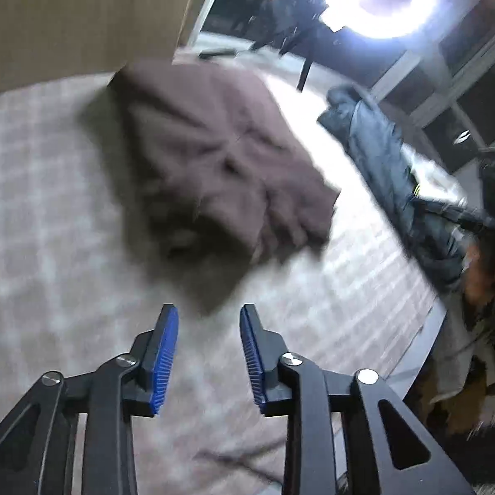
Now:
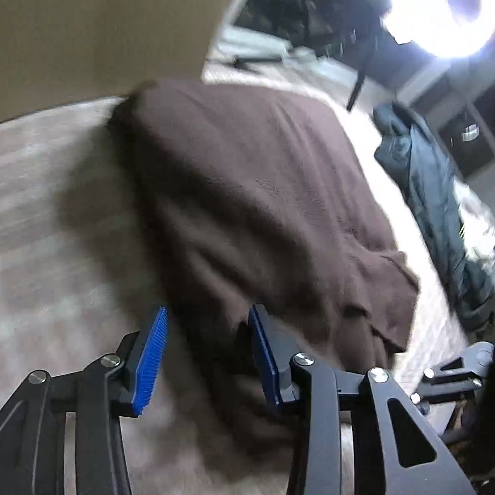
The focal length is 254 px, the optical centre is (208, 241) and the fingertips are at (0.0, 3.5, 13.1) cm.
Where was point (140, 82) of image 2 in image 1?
[126, 62]
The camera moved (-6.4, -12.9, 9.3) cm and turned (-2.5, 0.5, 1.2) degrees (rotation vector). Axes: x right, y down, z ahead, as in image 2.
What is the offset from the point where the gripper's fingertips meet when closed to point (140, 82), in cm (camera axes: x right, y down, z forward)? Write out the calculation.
In image 1: (126, 62)
Lens distortion: too large to triangulate
Depth ~ 20.1 cm
Right of the camera ~ -6.5 cm
Down from the camera ~ -15.1 cm
Offset = (right, down, depth) - fingertips = (-6.5, -15.1, 20.1) - (0.0, 3.5, 13.1) = (-6.5, -18.6, 7.0) cm
Would closing now pinch that exact spot? no
